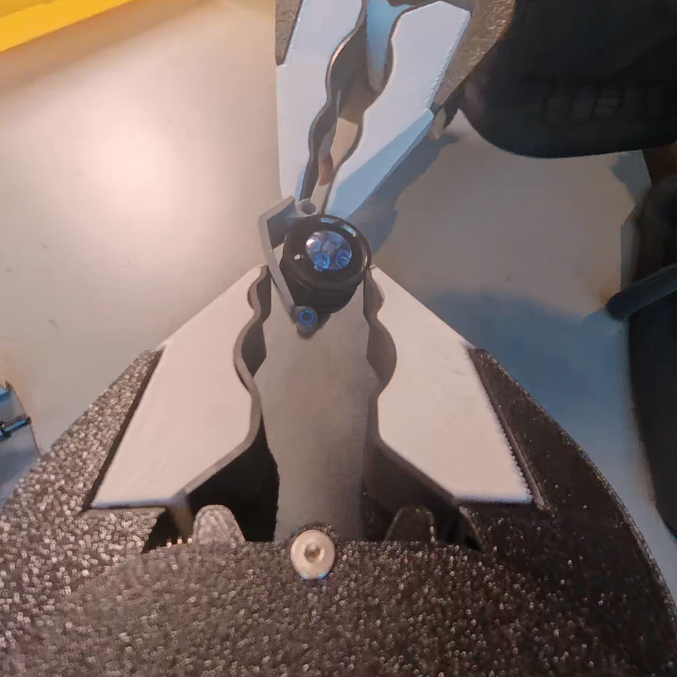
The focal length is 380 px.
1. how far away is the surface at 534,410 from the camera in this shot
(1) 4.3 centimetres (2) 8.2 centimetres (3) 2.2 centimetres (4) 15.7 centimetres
2
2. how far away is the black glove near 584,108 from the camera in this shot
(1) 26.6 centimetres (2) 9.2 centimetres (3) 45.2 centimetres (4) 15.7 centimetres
1
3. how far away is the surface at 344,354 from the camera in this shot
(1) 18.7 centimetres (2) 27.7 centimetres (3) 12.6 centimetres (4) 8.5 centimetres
1
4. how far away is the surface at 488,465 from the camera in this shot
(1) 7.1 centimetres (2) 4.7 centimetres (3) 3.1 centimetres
1
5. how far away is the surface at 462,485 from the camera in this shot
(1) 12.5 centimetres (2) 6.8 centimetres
2
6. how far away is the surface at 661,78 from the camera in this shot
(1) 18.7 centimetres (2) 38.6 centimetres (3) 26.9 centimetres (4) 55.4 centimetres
3
